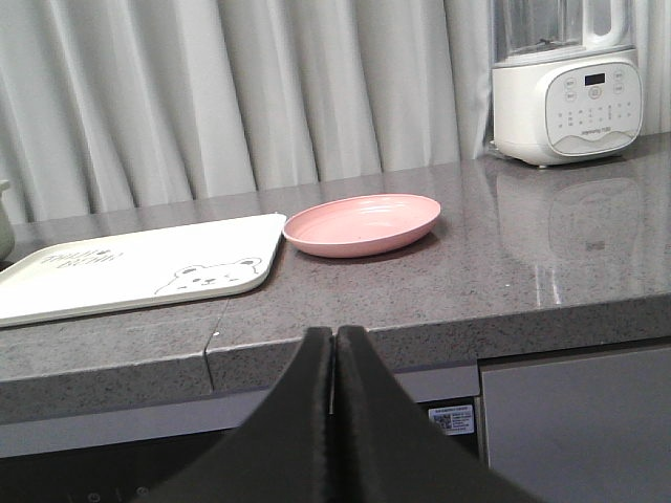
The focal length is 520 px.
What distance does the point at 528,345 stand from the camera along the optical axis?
43.7 centimetres

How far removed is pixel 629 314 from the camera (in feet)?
1.400

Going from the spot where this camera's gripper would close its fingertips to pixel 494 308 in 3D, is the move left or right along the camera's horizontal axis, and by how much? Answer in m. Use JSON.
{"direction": "right", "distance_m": 0.133}

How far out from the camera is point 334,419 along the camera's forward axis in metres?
0.107

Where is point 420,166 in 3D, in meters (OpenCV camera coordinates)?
(0.172, -0.143, 1.051)

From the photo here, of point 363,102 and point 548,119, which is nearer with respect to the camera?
point 548,119

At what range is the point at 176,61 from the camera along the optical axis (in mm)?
999

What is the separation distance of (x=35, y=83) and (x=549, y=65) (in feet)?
3.057

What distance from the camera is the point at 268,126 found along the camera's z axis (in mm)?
1040

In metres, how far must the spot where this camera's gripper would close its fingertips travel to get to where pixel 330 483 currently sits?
0.028

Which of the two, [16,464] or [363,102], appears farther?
[363,102]

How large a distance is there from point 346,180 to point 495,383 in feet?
2.076

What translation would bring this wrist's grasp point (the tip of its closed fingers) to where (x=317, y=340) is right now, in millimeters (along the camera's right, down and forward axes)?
(-4, -9, -13)

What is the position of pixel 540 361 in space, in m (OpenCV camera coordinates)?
(0.177, 0.108, 0.452)

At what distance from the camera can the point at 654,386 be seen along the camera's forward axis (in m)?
0.456

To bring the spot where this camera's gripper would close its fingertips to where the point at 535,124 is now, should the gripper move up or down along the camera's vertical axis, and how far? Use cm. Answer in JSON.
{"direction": "up", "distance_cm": 20.8}

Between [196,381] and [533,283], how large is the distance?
0.309 meters

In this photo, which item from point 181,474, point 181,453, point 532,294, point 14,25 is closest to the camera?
point 181,474

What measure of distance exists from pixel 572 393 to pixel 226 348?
30.4 cm

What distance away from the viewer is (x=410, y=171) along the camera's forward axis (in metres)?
1.028

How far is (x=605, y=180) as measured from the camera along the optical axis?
742mm

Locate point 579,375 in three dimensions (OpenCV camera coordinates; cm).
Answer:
(21.1, 12.1, 45.4)

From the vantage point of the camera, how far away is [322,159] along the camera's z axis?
1059 mm

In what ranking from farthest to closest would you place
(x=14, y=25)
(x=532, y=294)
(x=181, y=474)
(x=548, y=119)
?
(x=14, y=25) → (x=548, y=119) → (x=532, y=294) → (x=181, y=474)

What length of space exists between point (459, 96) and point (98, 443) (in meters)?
0.844

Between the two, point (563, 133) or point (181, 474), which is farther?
point (563, 133)

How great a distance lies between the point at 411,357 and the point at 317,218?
319 mm
